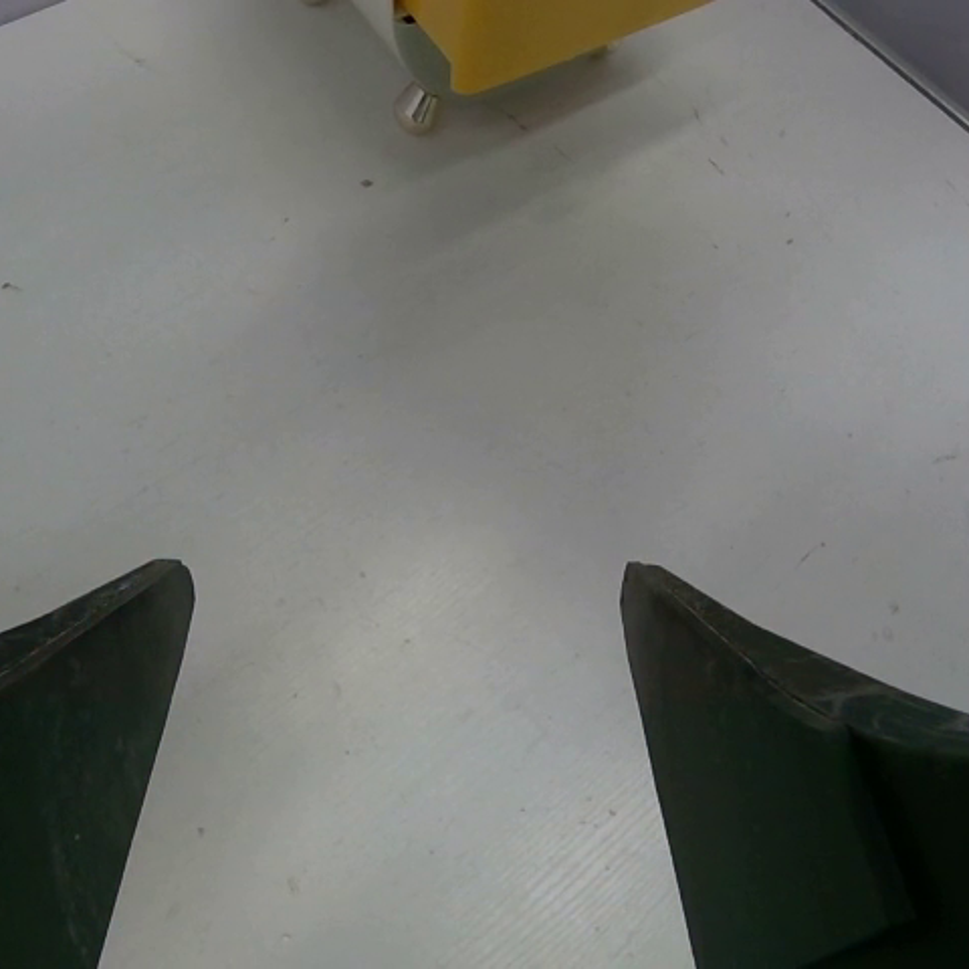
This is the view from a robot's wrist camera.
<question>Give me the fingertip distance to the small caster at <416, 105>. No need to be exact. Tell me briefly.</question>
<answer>42 centimetres.</answer>
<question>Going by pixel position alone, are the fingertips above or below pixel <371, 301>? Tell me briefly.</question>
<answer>In the picture, the fingertips are below pixel <371, 301>.</answer>
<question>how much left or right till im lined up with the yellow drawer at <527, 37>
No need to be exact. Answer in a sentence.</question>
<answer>My estimate is 5 centimetres to the right.</answer>
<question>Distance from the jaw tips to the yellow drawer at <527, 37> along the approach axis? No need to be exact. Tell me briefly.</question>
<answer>Estimated 31 centimetres.</answer>
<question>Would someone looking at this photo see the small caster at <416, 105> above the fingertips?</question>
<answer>Yes.</answer>
